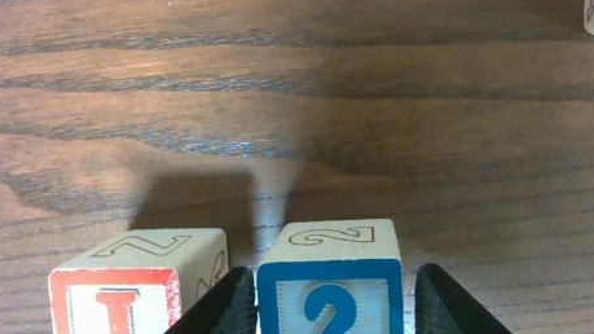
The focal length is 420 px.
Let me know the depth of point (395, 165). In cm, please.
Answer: 11.0 centimeters.
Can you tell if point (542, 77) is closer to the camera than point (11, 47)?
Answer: Yes.
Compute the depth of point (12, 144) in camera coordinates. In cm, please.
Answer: 12.9 centimeters.
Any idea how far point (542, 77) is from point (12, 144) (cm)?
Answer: 14.9 centimeters.
